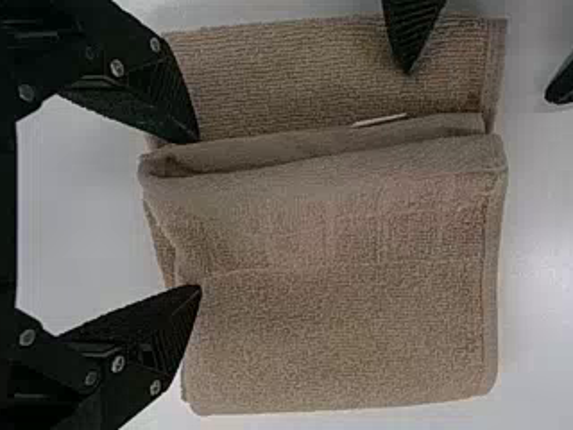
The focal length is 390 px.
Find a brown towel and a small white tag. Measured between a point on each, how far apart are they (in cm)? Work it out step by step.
Brown towel: pixel (326, 226), depth: about 19.7 cm
Small white tag: pixel (375, 120), depth: about 20.6 cm
Offset in the image plane: about 6.1 cm
Depth offset = 20.6 - 19.7 = 0.9 cm
Total distance = sqrt(offset in the image plane^2 + depth offset^2) = sqrt(6.1^2 + 0.9^2) = 6.2 cm
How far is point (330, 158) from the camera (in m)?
0.193
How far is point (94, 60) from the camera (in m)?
0.123
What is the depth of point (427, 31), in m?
0.175
